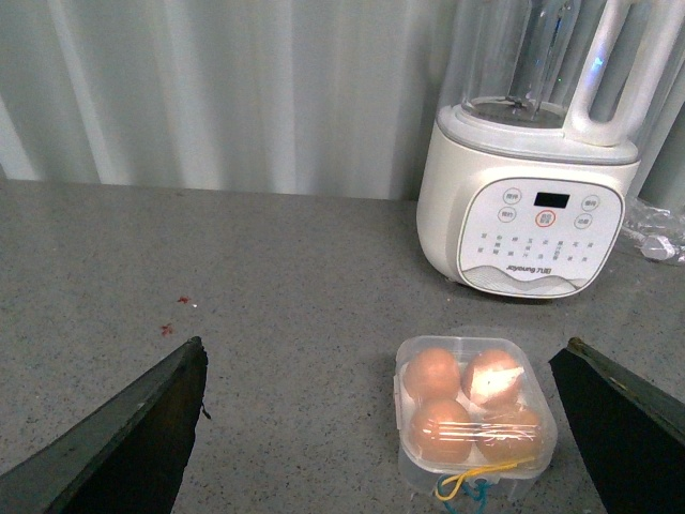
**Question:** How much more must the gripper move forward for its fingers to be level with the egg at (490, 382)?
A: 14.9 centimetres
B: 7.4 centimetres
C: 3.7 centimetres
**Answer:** A

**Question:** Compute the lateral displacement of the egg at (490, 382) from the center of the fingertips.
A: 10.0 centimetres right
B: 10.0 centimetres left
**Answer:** A

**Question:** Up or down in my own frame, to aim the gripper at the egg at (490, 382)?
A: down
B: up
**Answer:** A

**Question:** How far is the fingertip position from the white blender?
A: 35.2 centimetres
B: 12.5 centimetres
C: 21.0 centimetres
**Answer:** A

